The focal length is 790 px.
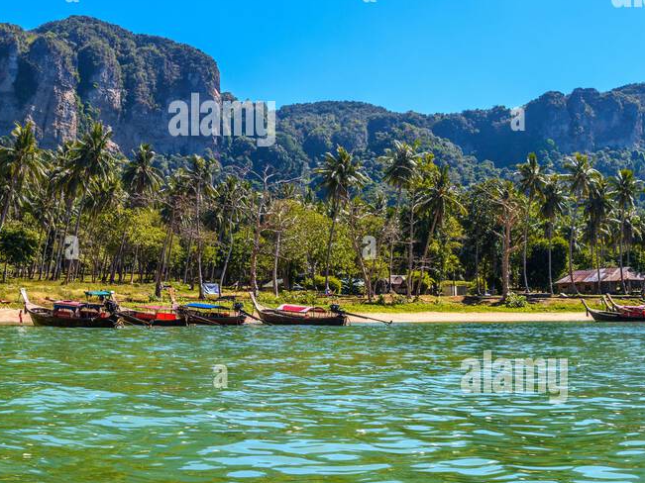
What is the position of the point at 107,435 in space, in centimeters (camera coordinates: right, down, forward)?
(-456, 410, 1679)

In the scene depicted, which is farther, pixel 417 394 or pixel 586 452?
pixel 417 394

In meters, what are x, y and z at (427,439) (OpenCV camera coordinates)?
(2.10, 4.07, 17.36)

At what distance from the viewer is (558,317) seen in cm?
8203

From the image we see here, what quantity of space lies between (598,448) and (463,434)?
2766 mm

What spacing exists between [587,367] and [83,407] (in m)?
22.1

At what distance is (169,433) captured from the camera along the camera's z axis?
17.3 m

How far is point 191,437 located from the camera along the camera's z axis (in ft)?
55.1

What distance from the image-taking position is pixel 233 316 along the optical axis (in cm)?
6314

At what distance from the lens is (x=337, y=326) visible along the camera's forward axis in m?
64.6

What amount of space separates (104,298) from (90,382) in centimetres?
3999

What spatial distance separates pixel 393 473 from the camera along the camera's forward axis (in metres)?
14.0

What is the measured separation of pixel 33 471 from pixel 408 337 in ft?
138

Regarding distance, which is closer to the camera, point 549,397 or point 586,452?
point 586,452

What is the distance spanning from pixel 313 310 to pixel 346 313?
3665mm

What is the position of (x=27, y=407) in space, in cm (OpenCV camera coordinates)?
(-763, 429, 2021)

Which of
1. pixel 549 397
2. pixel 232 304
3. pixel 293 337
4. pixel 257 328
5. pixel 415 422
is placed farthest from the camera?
pixel 232 304

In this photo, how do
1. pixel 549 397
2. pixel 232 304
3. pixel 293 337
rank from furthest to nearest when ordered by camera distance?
pixel 232 304 > pixel 293 337 > pixel 549 397

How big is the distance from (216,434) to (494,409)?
8224 millimetres

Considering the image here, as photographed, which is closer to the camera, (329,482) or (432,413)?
(329,482)

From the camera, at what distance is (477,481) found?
44.5ft

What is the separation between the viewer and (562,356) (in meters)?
40.2

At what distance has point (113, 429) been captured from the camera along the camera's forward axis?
17636mm
